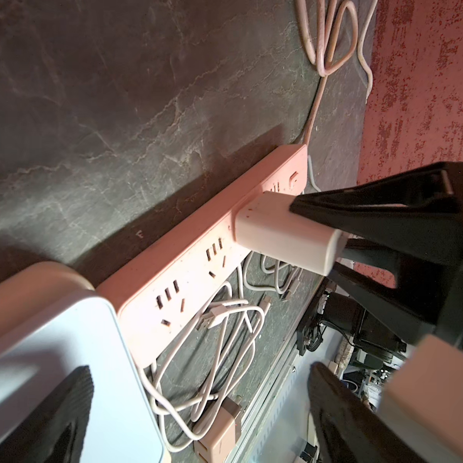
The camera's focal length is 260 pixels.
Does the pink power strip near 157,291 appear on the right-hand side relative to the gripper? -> no
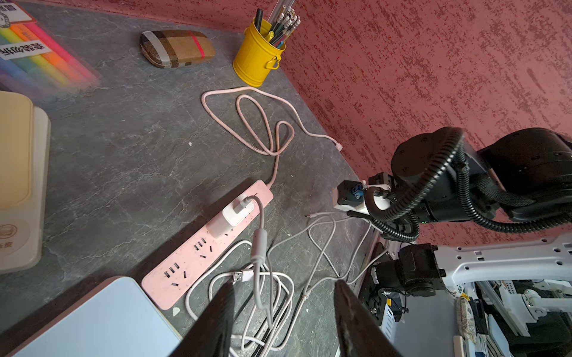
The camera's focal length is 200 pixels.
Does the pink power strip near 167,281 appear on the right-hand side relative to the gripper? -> no
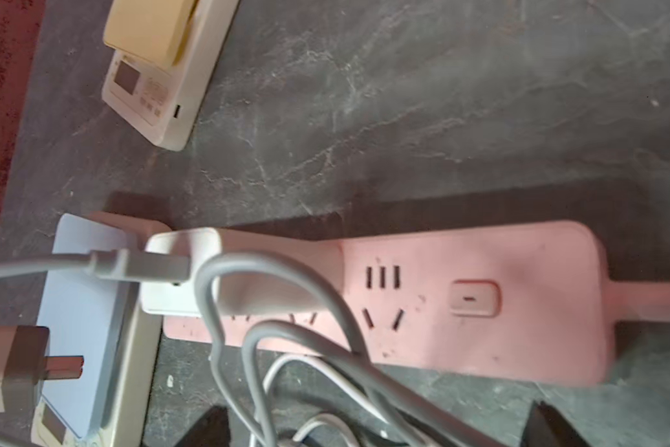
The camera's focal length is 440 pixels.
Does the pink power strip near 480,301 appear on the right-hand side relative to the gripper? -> yes
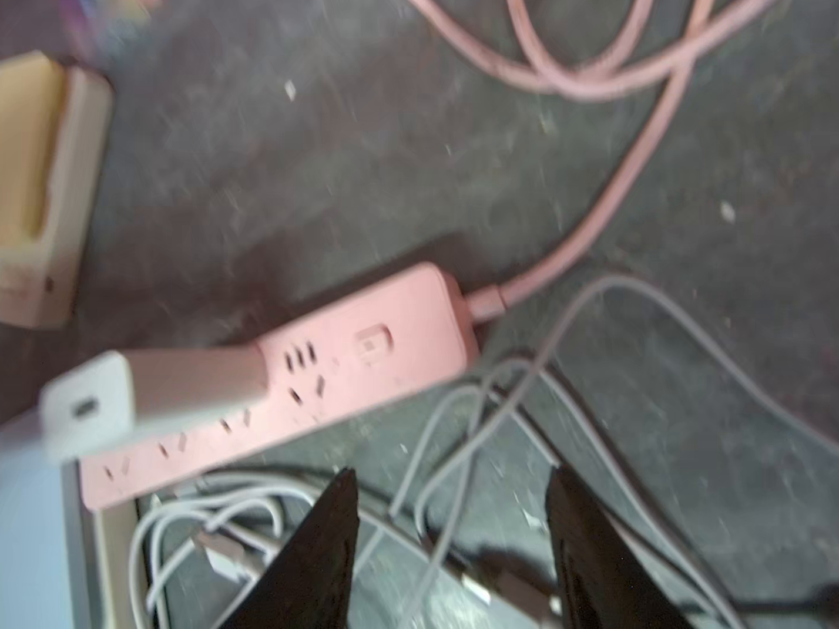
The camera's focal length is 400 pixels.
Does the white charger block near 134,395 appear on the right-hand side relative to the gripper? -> no
